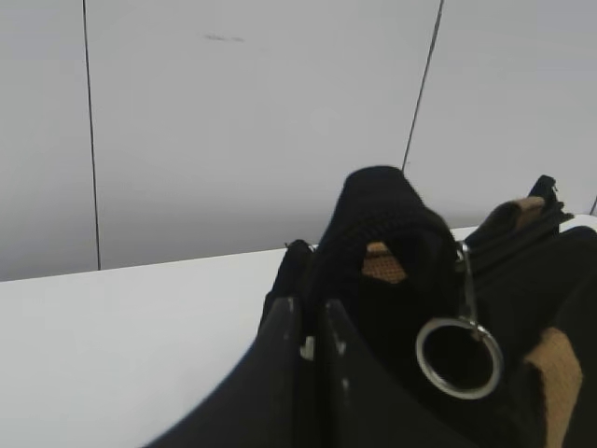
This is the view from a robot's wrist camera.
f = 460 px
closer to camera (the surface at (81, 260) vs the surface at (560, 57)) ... The surface at (81, 260).
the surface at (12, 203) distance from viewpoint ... 473mm.
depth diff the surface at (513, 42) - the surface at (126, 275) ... 110mm.
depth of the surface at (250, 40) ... 481mm.
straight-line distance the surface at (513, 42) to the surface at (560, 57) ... 85mm.
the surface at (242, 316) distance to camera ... 437mm.
